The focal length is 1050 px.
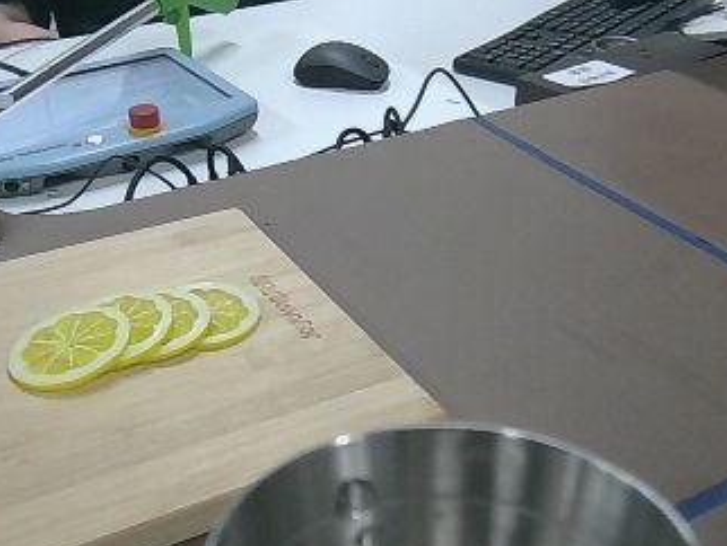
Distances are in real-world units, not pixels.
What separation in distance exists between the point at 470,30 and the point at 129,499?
3.388ft

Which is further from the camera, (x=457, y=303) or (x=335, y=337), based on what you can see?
(x=457, y=303)

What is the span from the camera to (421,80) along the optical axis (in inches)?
46.80

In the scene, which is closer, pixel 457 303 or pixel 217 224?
pixel 457 303

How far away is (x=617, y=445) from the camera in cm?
47.2

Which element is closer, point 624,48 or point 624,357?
point 624,357

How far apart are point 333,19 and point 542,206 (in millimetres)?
775

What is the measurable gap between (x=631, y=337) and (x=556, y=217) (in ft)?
0.449

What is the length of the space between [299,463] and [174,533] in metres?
0.207

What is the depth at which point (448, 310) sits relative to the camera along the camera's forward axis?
57.3cm

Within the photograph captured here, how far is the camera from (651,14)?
4.365 ft

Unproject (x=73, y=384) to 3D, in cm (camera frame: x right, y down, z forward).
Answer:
(-13.2, 5.1, 47.7)

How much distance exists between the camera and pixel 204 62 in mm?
1243

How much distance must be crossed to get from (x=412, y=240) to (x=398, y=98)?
527 millimetres

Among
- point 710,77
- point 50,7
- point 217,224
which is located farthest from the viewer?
point 50,7

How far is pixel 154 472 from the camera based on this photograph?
1.413 feet

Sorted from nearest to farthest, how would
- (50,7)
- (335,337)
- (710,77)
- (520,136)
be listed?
1. (335,337)
2. (520,136)
3. (710,77)
4. (50,7)

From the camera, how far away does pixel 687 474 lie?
1.495ft

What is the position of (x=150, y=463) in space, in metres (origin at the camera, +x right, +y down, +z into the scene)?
(-0.089, 0.080, 0.435)

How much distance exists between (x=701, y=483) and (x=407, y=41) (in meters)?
0.932

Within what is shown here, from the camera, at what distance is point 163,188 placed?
94.3 centimetres

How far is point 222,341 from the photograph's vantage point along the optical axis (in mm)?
508

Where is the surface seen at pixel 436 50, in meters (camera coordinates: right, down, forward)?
(0.088, -0.268, 1.272)
